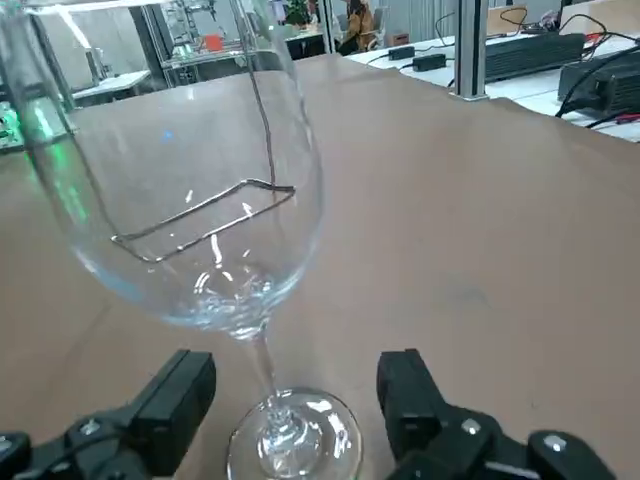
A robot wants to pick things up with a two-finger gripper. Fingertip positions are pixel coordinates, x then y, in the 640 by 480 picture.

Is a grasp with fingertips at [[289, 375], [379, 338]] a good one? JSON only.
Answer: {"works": false, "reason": "finger_hits_object"}

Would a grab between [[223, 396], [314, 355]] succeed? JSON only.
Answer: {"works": true}

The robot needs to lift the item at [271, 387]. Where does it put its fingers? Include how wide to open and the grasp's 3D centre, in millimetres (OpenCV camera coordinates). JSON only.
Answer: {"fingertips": [[243, 377], [289, 357]], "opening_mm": 26, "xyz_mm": [-29, 64, 200]}

